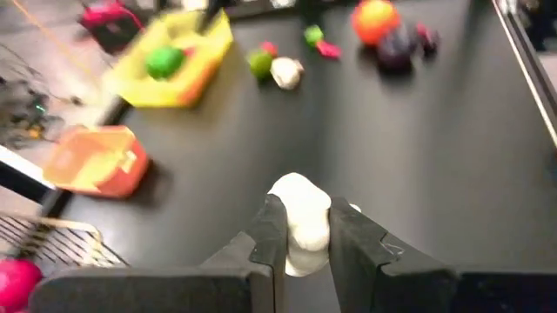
point [357, 176] or point [506, 49] nearer to camera
A: point [357, 176]
B: point [506, 49]

A

Which of point [20, 256] or point [452, 225] is the shorter distance from the camera?
A: point [452, 225]
B: point [20, 256]

A

Depth-wise, how much farther is point [12, 121] than point [472, 190]?
A: 83.2in
B: 182.6in

A

how about point [117, 71], is it farther than 10in from the camera
A: Yes
B: No

A

Say how far point [472, 190] is from point [12, 121].
A: 91.7in
B: 131.9in

B

